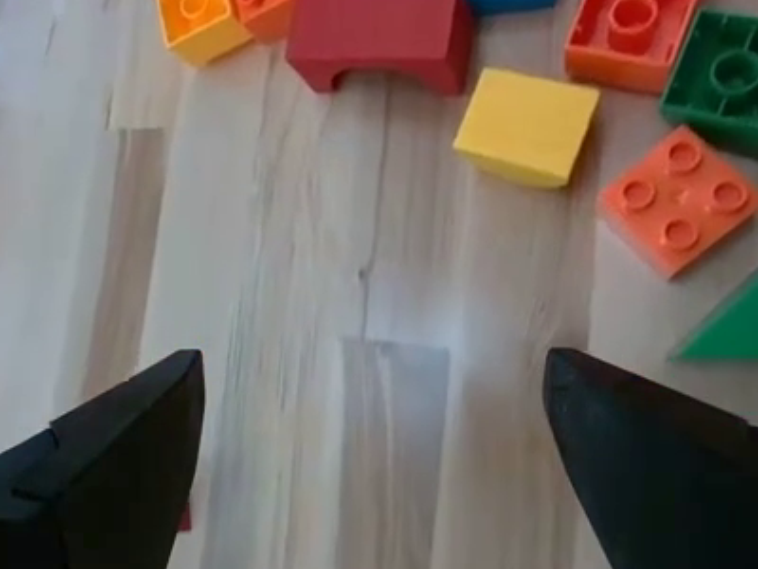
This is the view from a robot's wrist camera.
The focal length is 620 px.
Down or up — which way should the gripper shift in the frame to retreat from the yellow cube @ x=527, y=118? Down
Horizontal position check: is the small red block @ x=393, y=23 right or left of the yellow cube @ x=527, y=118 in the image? Left
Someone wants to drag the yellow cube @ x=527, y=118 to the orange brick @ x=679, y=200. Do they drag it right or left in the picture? Right
